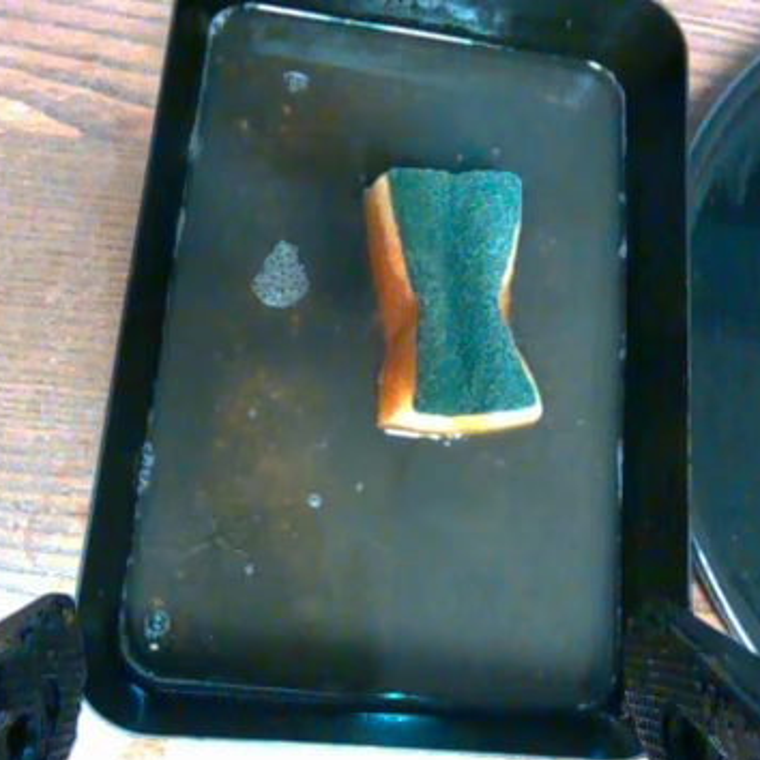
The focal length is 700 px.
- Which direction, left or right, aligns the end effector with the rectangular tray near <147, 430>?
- Left
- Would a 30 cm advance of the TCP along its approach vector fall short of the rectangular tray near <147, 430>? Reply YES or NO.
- NO
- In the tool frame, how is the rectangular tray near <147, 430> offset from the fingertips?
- Left: 7.1 cm / down: 4.6 cm / forward: 13.8 cm
